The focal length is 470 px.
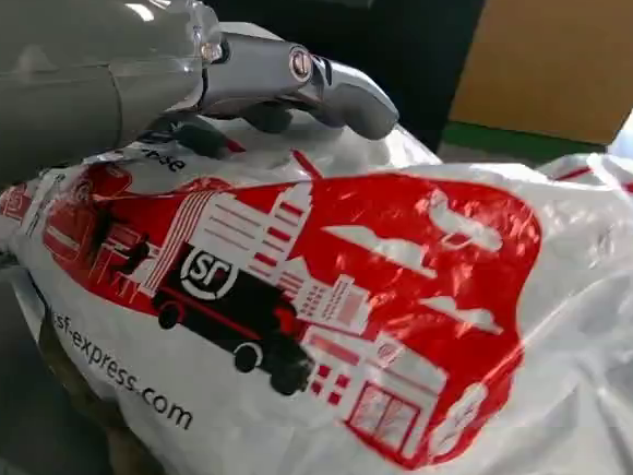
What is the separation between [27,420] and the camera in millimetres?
202

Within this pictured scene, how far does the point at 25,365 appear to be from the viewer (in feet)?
0.724

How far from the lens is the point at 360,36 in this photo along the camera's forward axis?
20.6cm

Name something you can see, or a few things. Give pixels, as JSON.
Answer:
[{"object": "parcel", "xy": [378, 333]}]

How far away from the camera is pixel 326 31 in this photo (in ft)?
0.686
